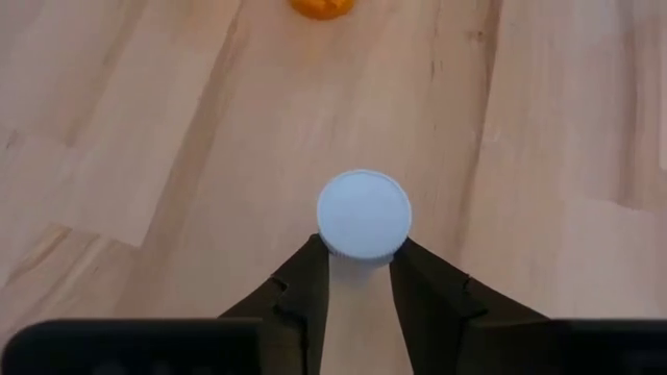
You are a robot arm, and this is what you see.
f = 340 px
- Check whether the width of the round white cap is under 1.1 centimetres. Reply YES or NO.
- NO
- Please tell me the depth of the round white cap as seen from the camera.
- ~9.1 centimetres
